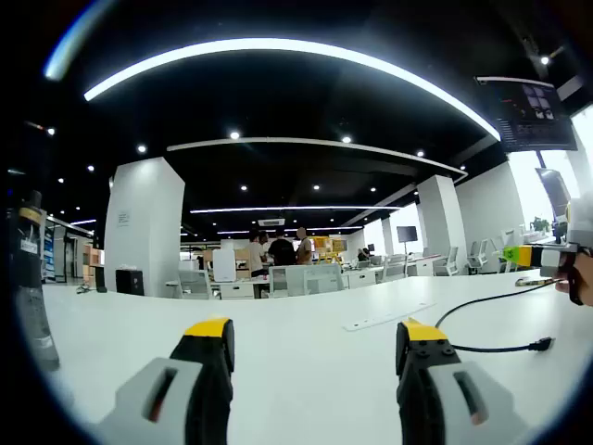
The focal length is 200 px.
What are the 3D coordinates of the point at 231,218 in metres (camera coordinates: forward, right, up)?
(5.586, -2.438, 0.301)

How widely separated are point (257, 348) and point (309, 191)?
4956 millimetres

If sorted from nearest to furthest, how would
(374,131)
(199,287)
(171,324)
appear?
1. (171,324)
2. (199,287)
3. (374,131)

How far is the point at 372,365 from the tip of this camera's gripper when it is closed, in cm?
20.7

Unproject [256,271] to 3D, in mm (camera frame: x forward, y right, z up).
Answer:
(3310, -977, -760)

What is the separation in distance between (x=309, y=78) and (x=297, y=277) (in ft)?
7.29

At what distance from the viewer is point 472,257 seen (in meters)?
3.20

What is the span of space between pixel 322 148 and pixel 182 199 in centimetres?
271.7

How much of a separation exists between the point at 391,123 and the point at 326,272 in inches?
102.51

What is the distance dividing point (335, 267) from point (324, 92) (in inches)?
84.40

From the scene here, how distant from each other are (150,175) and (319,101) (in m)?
2.60

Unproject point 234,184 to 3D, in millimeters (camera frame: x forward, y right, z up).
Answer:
(4307, -1816, 1050)

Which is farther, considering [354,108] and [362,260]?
[362,260]

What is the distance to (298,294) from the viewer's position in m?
1.44

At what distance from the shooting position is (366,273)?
8.225 feet

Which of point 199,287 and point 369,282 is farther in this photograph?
point 369,282

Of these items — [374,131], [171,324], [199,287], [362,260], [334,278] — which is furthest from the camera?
[362,260]

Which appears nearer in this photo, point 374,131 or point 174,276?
point 174,276

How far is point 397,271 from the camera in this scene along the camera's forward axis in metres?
2.63

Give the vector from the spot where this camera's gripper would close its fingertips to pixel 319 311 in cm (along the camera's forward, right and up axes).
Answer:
(50.0, 2.9, -23.2)

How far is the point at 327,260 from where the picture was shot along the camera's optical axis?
2792 millimetres

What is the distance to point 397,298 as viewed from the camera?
0.65m

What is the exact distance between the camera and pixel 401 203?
5784mm

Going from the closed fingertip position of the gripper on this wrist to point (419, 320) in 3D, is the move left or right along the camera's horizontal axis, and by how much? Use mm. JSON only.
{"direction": "right", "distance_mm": 257}

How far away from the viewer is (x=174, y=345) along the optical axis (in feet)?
0.92

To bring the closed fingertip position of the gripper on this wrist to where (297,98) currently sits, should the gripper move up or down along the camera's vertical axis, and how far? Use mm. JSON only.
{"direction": "up", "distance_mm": 1761}

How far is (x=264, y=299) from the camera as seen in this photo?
932 millimetres
